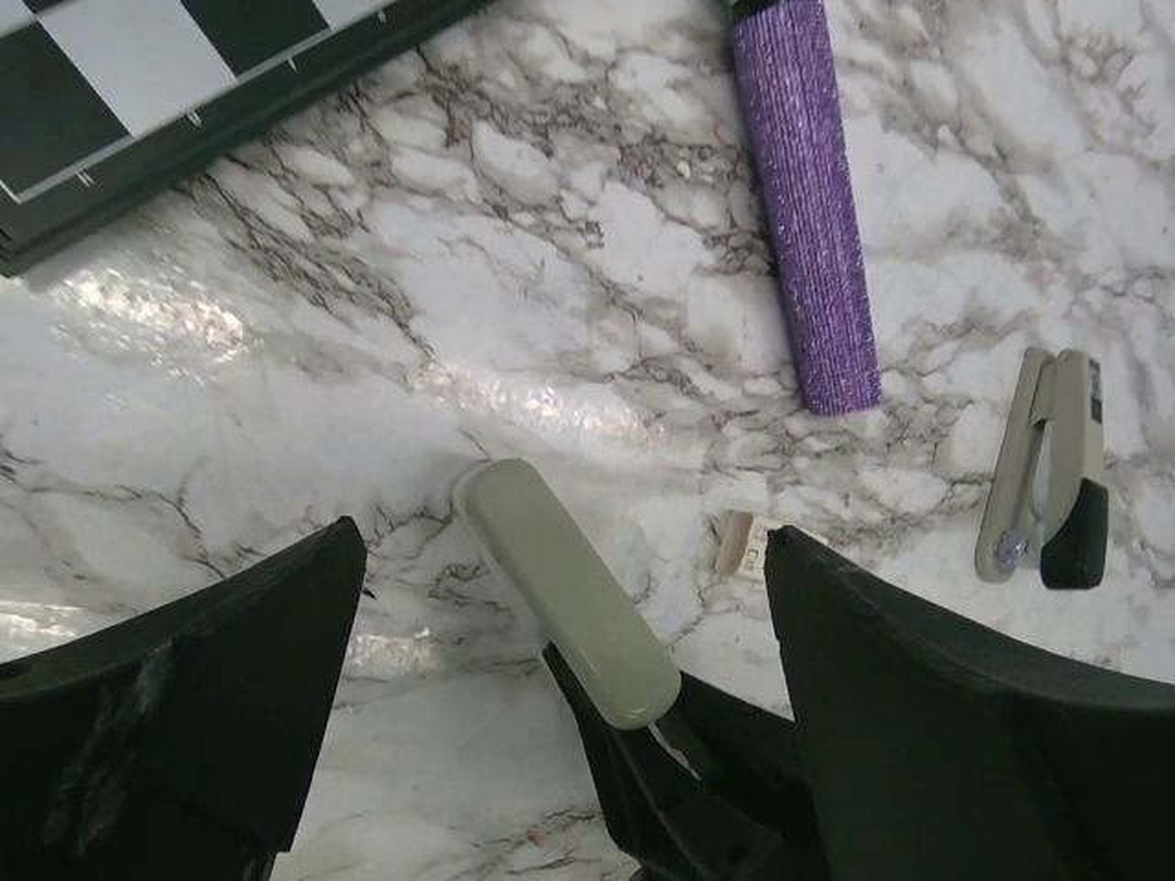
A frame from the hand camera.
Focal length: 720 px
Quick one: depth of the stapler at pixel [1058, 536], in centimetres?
around 41.5 centimetres

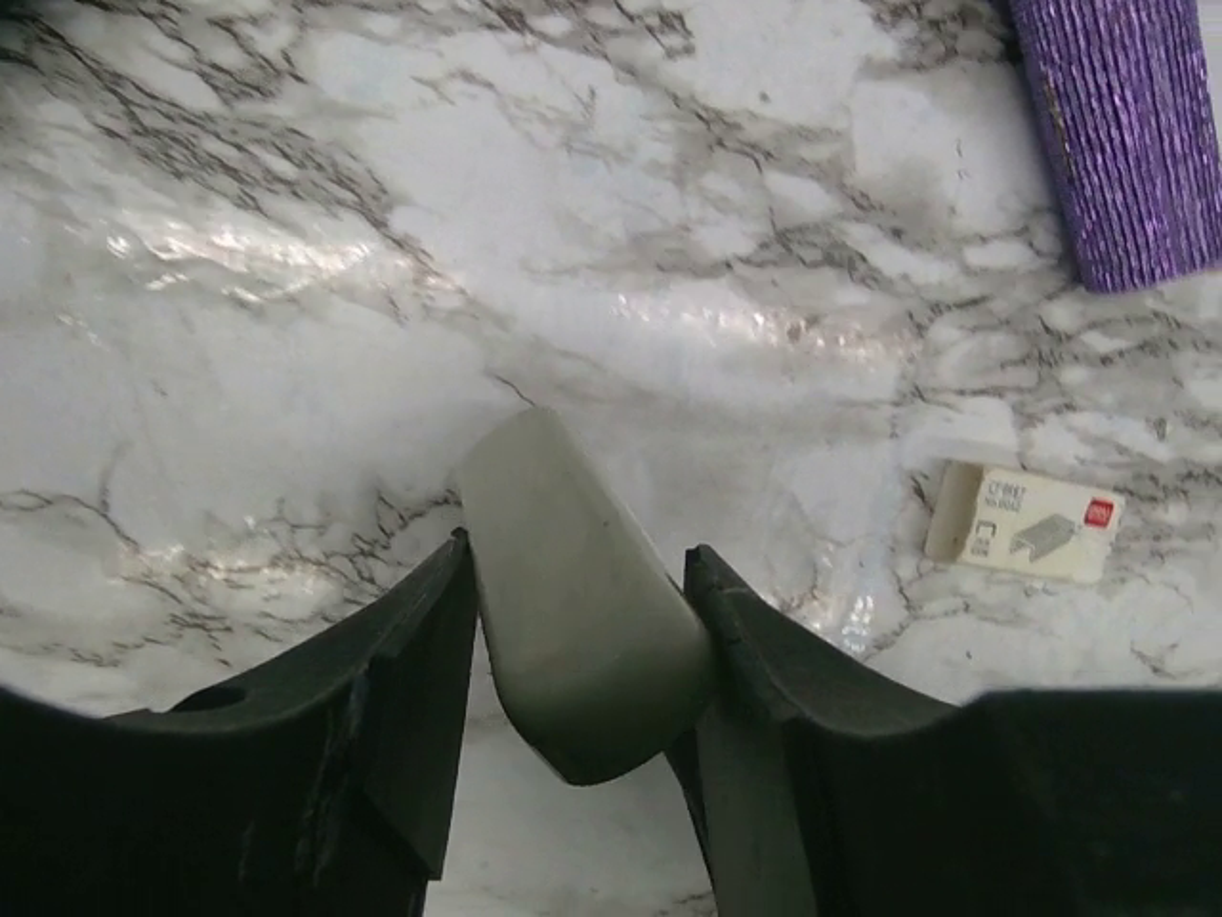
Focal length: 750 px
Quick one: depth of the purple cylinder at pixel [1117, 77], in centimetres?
around 18.9 centimetres

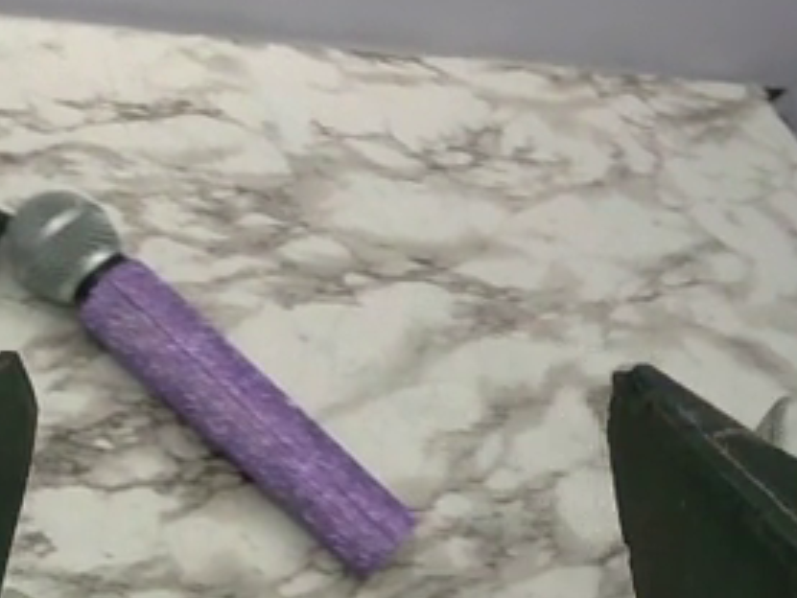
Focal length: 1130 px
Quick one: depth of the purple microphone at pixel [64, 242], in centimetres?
around 52.7 centimetres

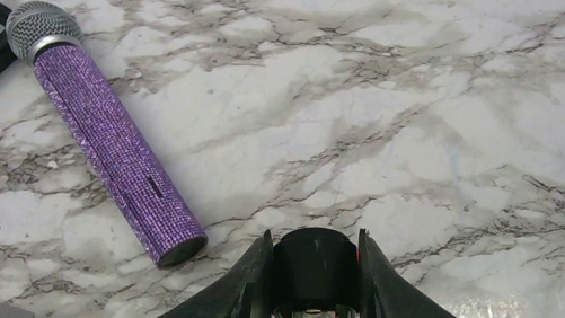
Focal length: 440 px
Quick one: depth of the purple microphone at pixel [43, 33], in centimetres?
around 32.2 centimetres

